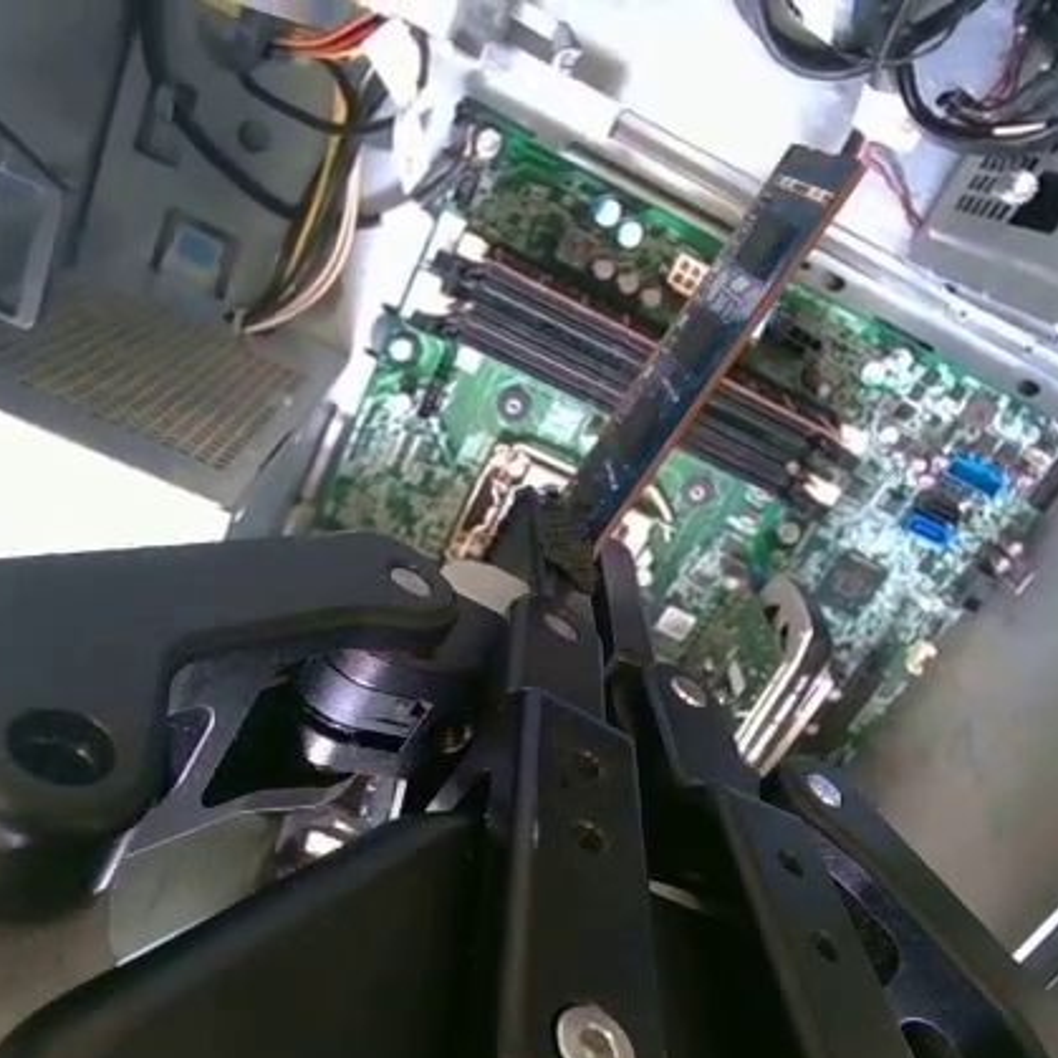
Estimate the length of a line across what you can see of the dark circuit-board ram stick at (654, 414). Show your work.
Actual size ~ 7.0 cm
Opposite edges: (556, 561), (830, 155)
Size in pixels = sqrt((830 - 556)**2 + (561 - 155)**2) = 490 px
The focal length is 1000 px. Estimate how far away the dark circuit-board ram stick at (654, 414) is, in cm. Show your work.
Depth = focal length * actual size / size in pixels = 1000 * 7.0 / 490 = 14.3 cm
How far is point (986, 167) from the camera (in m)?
0.307
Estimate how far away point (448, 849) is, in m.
0.084
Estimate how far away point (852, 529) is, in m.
0.377
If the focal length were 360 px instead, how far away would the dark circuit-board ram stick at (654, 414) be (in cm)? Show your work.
Depth = focal length * actual size / size in pixels = 360 * 7.0 / 490 = 5.1 cm
